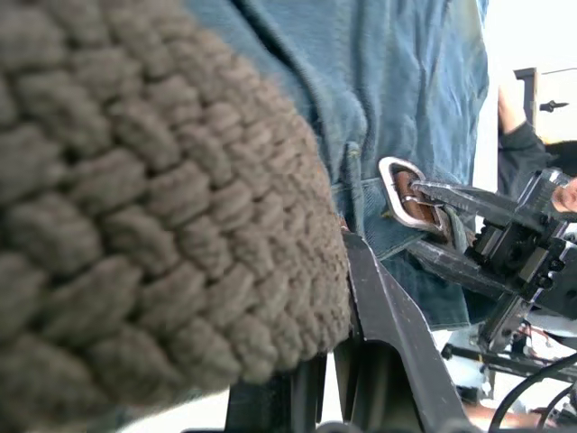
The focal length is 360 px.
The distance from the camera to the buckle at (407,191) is 18.4 cm.
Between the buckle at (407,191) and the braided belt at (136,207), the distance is 16.0 cm.
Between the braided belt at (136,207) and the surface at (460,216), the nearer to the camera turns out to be the braided belt at (136,207).
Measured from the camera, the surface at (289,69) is 12.0 cm away.
